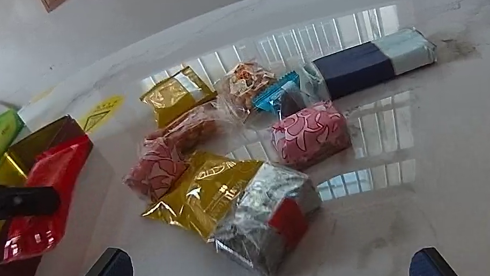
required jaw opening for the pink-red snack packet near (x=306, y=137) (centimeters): 4.9
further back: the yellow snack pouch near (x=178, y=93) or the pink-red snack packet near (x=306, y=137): yellow snack pouch
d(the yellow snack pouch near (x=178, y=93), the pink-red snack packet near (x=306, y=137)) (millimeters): 184
